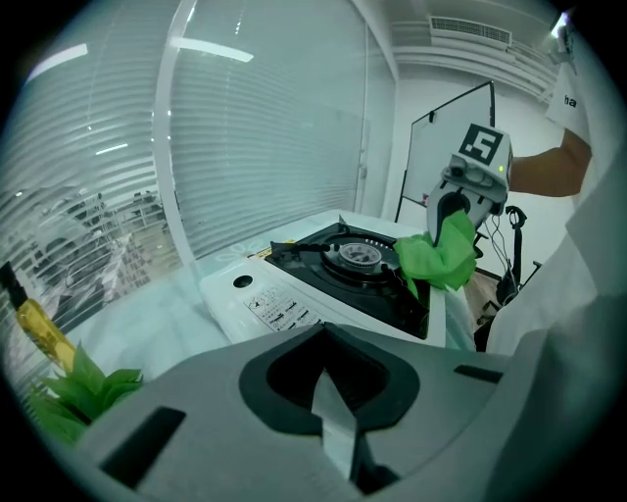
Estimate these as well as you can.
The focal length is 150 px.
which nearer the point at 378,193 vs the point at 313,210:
the point at 313,210
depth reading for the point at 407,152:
1451 mm
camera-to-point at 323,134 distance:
595 mm
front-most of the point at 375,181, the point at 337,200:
the point at 337,200
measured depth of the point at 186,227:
309 mm
